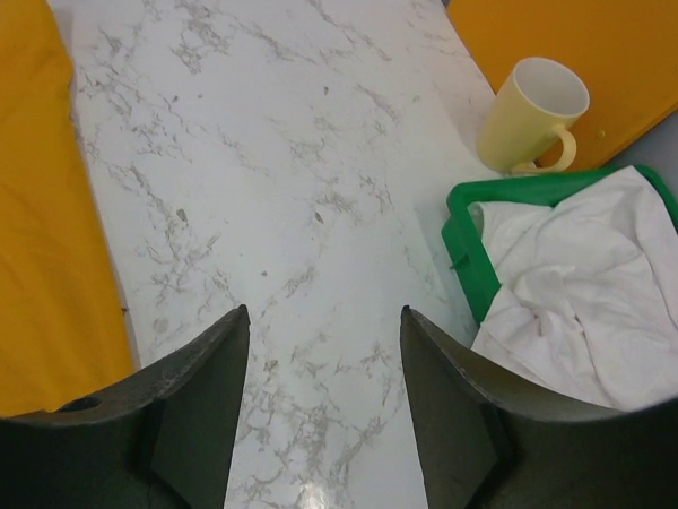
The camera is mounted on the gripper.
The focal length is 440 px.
What depth would a depth sensor at the camera report for pixel <497, 381> in millimeters? No need to be exact. Write numbers in words.
Answer: eighty-seven millimetres
What is the distance between the camera and pixel <1, 387> in millimeters? No need to be exact. Write numbers in words.
Answer: three hundred seven millimetres
Camera distance of pixel <145, 282> in millimeters? No need to be exact. Write numbers in words.
Answer: three hundred seventy millimetres
Which is nearest the camera out of pixel <599, 198> and pixel <370, 359>?
Answer: pixel <370, 359>
Depth of pixel <393, 103> from the viewer in millimeters? No need to be exact. Write numbers in words.
Answer: five hundred twenty-eight millimetres
